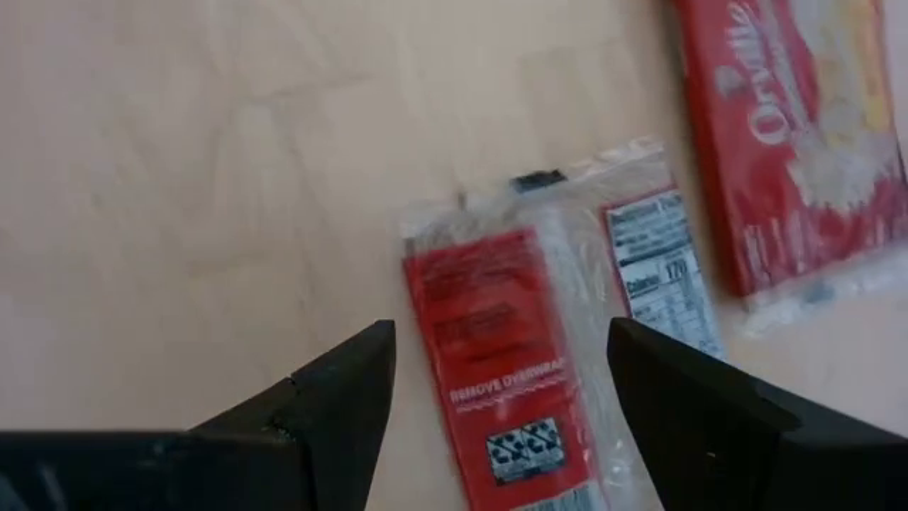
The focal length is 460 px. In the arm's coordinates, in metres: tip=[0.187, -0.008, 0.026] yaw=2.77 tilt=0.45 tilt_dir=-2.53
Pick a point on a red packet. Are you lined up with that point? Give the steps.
Red packet: pixel (490, 325)
Where the gripper would land: (469, 321)
Offset right in the picture ≈ 0.007 m
Offset up in the picture ≈ -0.002 m
Picture right, in the arm's axes = (cos(yaw), sin(yaw)) = (cos(2.77), sin(2.77)) = (-0.932, 0.363)
Picture up, in the arm's axes = (-sin(yaw), cos(yaw)) = (-0.363, -0.932)
Move = offset right × picture right + offset up × picture up = 0.007 × (-0.932, 0.363) + (-0.002) × (-0.363, -0.932) = (-0.006, 0.004) m
New position = tip + move = (0.187, -0.008) + (-0.006, 0.004) = (0.181, -0.004) m
Distance to move = √((-0.006)² + 0.004²) = 0.007 m
Lined up (within 0.02 m)? 0.007 < 0.02, so yes
